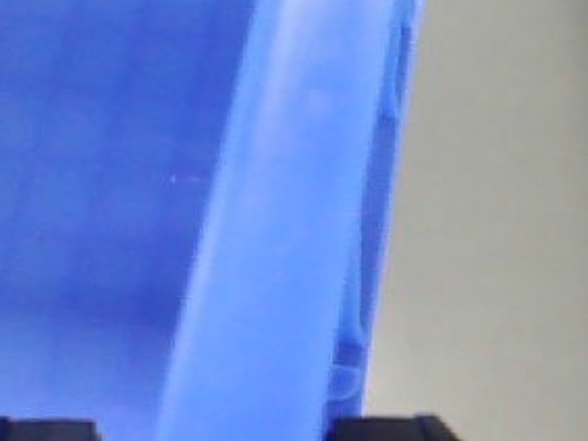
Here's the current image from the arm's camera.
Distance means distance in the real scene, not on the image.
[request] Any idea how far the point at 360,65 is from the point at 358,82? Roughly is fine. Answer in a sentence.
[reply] As the crow flies, the point at 360,65 to the point at 358,82 is 2 millimeters.
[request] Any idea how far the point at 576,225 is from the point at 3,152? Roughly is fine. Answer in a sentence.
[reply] As the crow flies, the point at 576,225 to the point at 3,152 is 877 millimeters.
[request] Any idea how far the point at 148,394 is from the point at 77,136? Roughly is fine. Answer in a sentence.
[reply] As the crow flies, the point at 148,394 to the point at 77,136 is 79 millimeters.
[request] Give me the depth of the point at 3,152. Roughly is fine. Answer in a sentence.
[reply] The point at 3,152 is at a depth of 291 millimeters.
